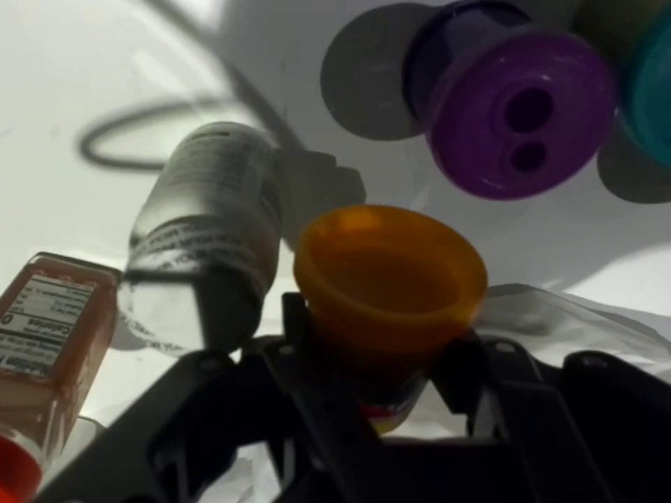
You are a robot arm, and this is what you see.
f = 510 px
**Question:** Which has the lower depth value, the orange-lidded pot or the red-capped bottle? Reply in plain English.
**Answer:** Closer: the orange-lidded pot

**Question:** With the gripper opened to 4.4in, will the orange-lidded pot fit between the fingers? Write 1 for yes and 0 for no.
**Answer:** 1

